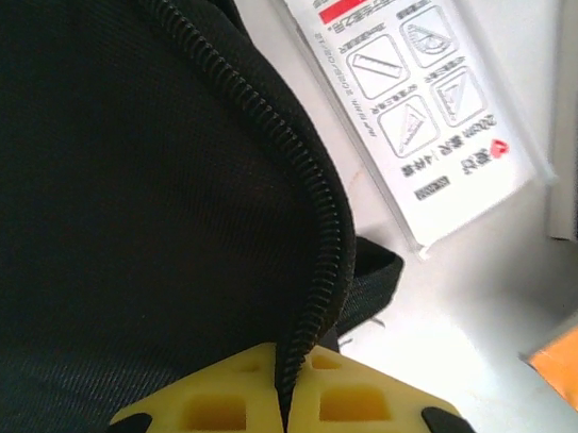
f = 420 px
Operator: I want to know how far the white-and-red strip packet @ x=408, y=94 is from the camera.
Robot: 210 mm.
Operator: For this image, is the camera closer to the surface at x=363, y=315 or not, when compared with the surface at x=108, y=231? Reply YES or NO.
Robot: NO.
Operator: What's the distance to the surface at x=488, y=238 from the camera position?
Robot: 223 mm.
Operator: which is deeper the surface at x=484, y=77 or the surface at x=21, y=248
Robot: The surface at x=484, y=77.
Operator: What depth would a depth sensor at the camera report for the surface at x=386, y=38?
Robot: 206 mm.
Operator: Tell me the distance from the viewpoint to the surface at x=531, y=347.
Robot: 232 mm.
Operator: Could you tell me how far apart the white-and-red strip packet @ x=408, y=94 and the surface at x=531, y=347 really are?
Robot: 154 mm.
